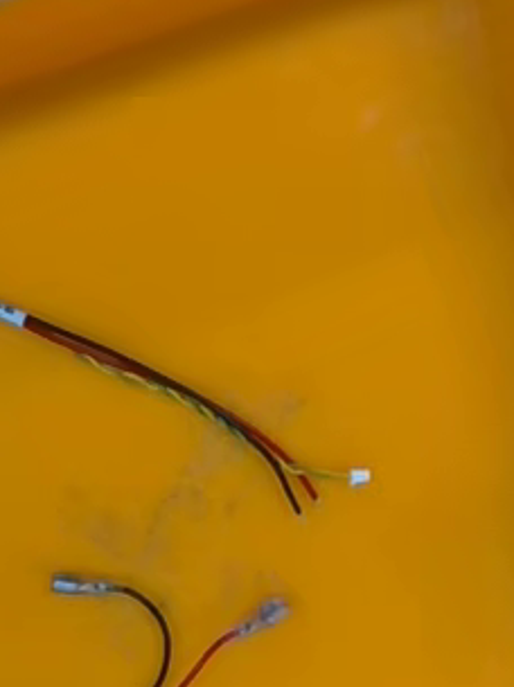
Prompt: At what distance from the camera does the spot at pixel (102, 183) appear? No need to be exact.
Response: about 25 centimeters

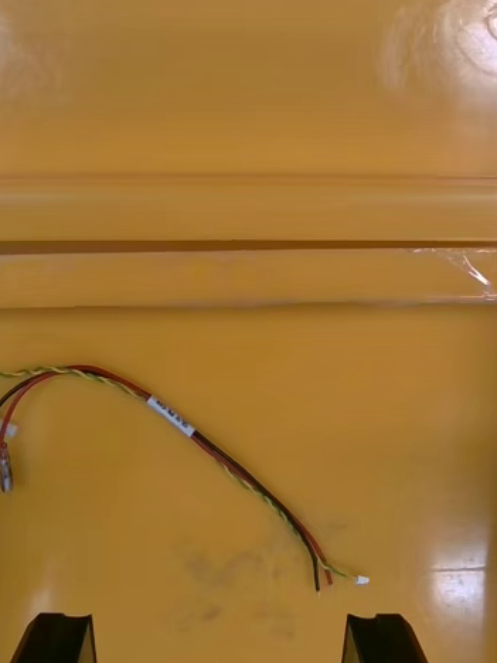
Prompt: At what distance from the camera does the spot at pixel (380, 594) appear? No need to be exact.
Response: about 26 centimeters

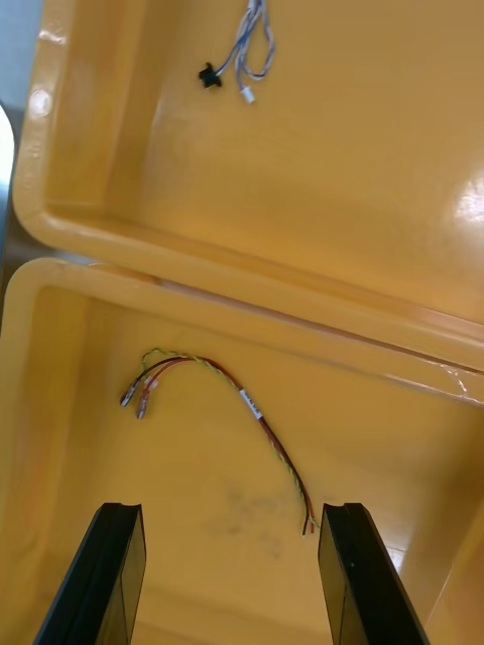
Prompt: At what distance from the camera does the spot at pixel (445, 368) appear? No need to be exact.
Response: about 20 centimeters

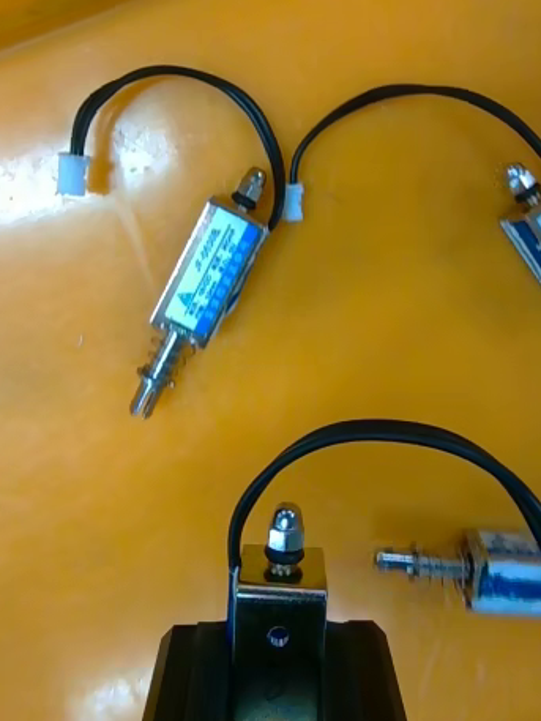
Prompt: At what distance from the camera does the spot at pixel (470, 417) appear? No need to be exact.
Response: about 16 centimeters

